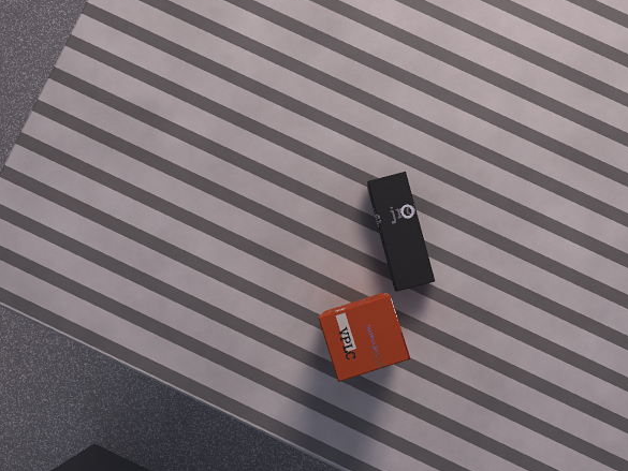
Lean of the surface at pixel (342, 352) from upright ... 90°
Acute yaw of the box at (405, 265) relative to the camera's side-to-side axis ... 76°
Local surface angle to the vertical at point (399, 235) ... 90°
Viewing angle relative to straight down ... 5°
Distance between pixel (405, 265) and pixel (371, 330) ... 9 centimetres
